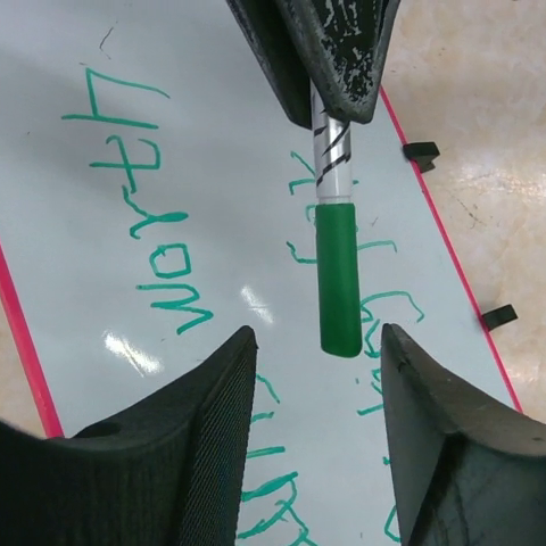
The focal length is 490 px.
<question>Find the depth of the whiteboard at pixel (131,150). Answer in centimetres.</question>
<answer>26.2</answer>
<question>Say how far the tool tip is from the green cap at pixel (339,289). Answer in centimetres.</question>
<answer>2.4</answer>
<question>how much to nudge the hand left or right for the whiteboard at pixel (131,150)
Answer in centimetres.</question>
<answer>left: 10.1</answer>
